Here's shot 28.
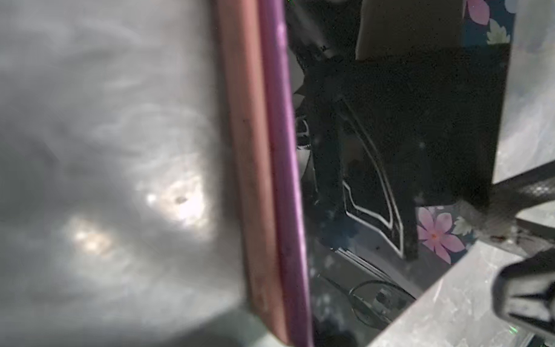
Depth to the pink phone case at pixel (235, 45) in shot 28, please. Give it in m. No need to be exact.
Roughly 0.06 metres
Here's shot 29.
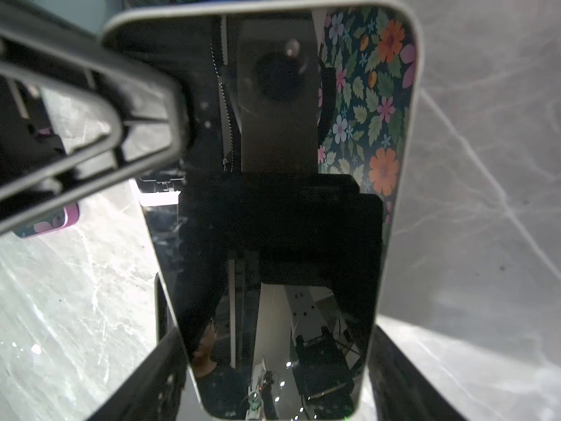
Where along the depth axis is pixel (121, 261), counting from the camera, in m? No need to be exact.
Roughly 0.15 metres
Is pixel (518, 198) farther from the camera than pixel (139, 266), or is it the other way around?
Pixel (139, 266)
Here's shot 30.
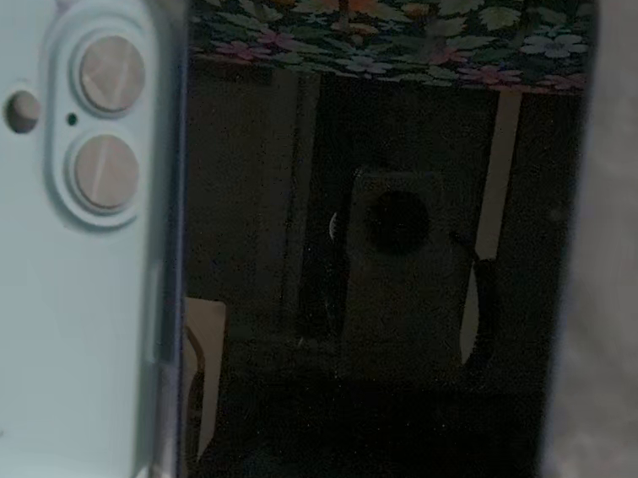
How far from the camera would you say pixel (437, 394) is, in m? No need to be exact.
Roughly 0.11 metres
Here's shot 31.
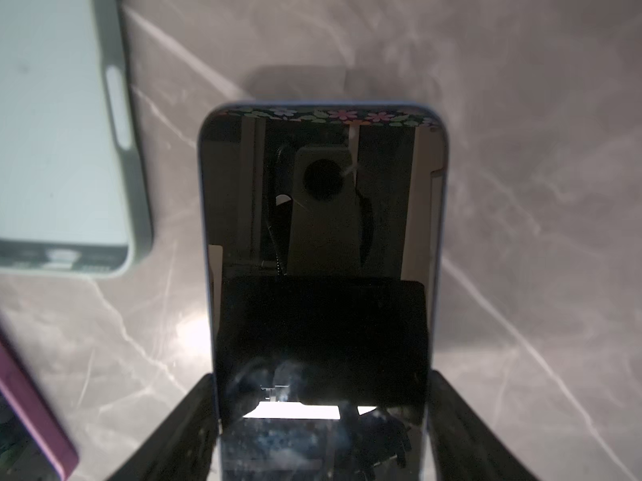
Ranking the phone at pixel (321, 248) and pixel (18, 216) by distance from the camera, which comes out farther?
Pixel (18, 216)
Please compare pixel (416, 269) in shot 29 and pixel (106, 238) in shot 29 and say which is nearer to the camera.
Pixel (416, 269) in shot 29
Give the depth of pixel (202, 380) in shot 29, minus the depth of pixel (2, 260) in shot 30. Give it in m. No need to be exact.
-0.04 metres
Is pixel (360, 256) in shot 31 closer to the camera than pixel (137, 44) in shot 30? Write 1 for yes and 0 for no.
1
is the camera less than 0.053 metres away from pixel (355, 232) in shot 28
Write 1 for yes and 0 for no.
0
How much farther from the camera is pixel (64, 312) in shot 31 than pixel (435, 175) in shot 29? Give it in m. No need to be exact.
0.02 metres
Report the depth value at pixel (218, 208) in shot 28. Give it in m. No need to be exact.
Roughly 0.08 metres
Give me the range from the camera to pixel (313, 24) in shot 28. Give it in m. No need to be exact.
Roughly 0.07 metres
